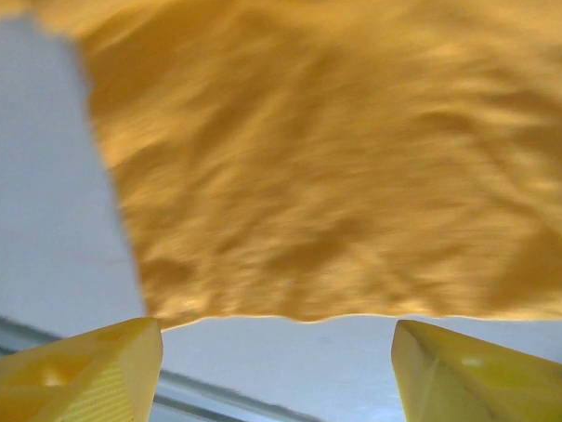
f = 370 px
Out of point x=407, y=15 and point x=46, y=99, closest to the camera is point x=407, y=15.
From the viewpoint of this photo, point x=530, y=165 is 13.2 cm away.
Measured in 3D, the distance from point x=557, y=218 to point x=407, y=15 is 9.5 cm.
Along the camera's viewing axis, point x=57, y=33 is 12.8 cm out.
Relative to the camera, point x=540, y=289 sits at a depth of 14.7 cm.
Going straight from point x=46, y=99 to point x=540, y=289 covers 20.9 cm.
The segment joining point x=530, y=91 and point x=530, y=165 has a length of 2.7 cm.
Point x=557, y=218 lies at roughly 13.9 cm from the camera.
